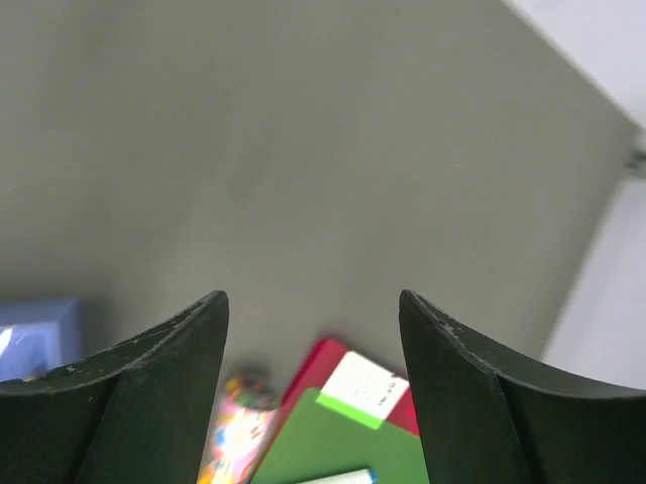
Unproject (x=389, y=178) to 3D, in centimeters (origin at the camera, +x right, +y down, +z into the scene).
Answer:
(5.9, -5.9, 35.2)

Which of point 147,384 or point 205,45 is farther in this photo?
point 205,45

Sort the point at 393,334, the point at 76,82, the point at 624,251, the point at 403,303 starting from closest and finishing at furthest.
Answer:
the point at 403,303 → the point at 76,82 → the point at 393,334 → the point at 624,251

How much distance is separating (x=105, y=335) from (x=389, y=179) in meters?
0.260

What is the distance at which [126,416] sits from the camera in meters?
0.070

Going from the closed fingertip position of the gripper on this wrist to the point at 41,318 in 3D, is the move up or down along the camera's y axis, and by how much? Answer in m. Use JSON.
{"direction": "down", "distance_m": 0.023}

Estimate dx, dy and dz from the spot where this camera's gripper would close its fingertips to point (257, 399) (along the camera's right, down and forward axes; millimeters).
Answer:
(-45, 95, 145)

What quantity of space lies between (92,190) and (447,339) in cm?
27.2

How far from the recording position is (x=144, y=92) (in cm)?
28.2

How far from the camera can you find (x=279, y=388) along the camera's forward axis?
0.340 metres

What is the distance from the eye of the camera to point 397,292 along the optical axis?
0.367 metres

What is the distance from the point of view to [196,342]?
10.8cm

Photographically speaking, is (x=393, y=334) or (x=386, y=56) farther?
(x=393, y=334)

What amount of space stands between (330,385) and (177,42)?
0.298m

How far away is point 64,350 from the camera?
234 millimetres

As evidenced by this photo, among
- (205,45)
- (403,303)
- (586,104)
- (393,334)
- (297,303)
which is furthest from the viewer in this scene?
(586,104)

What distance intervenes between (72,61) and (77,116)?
3.7cm

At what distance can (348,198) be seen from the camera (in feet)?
1.121

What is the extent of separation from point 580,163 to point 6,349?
54.5 cm

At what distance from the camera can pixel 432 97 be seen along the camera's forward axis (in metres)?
0.357

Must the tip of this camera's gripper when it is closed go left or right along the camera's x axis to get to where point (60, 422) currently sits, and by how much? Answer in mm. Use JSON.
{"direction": "left", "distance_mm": 31}

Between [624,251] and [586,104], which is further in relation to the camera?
[624,251]

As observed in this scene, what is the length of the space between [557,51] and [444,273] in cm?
25.6

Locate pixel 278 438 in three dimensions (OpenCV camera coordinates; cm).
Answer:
(-3.8, 16.5, 33.7)

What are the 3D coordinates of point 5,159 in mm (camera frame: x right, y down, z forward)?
(-211, -57, 259)

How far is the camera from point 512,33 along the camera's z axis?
14.87 inches

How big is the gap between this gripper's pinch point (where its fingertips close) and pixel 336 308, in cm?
20.4
